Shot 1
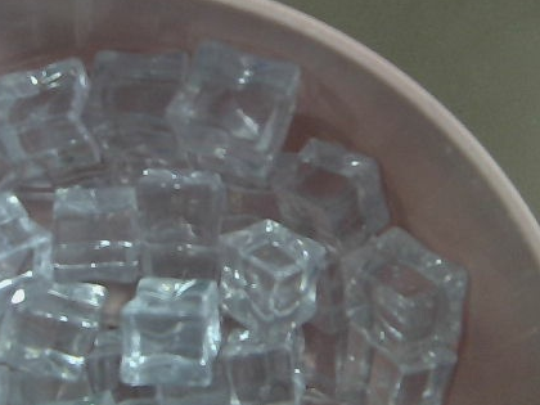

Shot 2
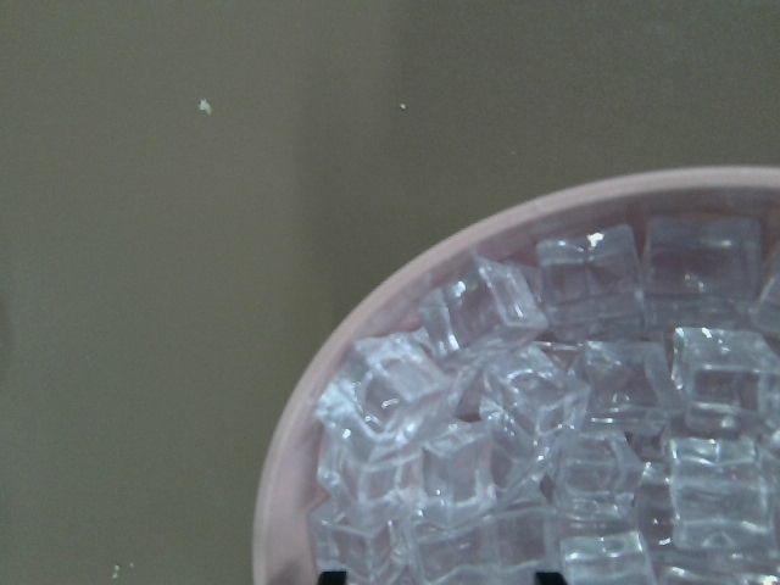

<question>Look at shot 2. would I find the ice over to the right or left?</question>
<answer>Right.</answer>
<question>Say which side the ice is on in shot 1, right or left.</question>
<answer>Left.</answer>
